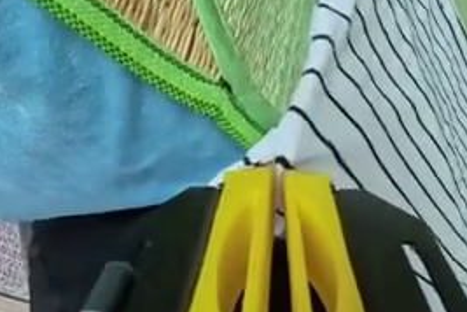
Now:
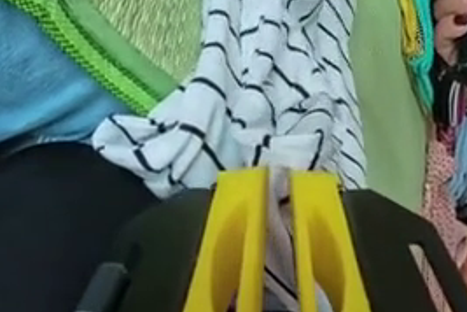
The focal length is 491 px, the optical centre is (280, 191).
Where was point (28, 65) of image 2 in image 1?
[200, 148]
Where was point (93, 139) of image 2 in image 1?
hidden
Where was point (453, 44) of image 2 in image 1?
moved
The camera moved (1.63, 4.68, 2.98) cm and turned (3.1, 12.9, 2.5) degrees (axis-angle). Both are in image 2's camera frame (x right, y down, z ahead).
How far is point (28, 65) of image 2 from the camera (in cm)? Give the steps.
Match in image 1: (200, 148)
Lens distortion: too large to triangulate
Depth ≈ 18.5 cm
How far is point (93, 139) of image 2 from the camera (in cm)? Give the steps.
Match in image 1: hidden, so can't triangulate
Depth ≈ 22.2 cm
